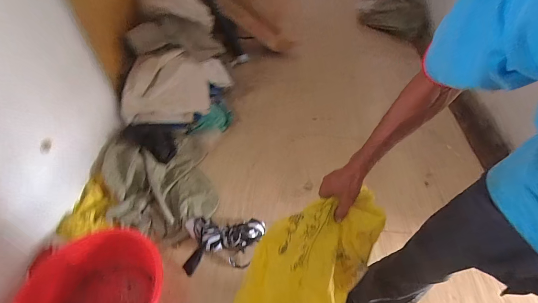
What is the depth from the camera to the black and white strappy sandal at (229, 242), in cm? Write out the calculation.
Edge pixels: (186, 228), (266, 228)
True size across the line of sight: about 33.8 cm
Apparent size = 266 - 186 = 80 px
Focal length: about 270 px
Distance = focal length * true size / apparent size = 270 * 33.8 / 80 = 114.1 cm
